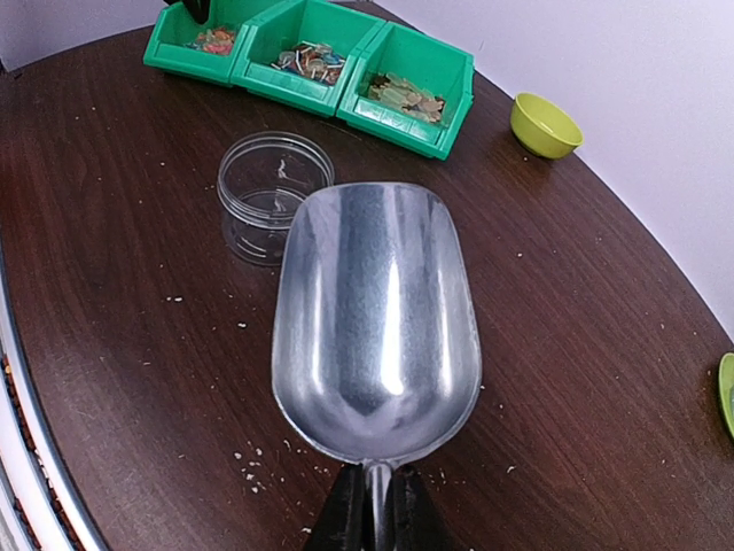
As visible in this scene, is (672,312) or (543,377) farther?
(672,312)

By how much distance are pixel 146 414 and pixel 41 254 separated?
16.3 centimetres

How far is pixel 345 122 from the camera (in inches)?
16.02

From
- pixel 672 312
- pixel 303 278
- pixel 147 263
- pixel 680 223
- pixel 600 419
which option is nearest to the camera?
pixel 303 278

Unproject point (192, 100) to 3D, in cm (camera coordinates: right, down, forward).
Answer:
(-19.9, -19.0, 36.8)

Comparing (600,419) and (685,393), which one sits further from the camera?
(685,393)

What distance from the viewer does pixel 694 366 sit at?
14.42 inches

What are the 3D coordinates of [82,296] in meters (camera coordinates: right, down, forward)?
(-0.212, 0.017, 0.228)

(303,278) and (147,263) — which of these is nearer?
(303,278)

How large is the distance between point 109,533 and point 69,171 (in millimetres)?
305

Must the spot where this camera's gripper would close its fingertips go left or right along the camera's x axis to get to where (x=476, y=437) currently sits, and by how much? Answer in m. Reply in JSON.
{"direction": "right", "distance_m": 0.073}

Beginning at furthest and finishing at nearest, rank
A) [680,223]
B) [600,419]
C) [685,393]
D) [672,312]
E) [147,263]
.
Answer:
[680,223], [672,312], [685,393], [600,419], [147,263]

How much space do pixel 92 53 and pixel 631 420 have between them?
781 millimetres

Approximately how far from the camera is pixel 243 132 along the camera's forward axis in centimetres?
35.9

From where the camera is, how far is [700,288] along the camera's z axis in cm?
46.2

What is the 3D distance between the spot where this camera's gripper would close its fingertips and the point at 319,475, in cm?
14.7

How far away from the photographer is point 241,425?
220 millimetres

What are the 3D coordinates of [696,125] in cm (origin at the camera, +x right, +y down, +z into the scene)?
(44.9, -20.4, 38.2)

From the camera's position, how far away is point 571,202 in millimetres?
457

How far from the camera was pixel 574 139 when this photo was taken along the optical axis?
0.475 m

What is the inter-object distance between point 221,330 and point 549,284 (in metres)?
0.301

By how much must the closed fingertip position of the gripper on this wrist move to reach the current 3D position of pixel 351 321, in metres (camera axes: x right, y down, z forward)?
(-0.009, -0.038, 0.035)

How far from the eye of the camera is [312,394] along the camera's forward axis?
0.108 m

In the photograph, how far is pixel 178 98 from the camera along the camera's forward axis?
0.364 metres

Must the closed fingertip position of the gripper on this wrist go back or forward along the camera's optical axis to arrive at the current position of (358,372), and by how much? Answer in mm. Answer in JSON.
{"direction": "forward", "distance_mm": 26}

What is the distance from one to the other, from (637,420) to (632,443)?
1.05 inches

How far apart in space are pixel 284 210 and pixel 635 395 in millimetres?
379
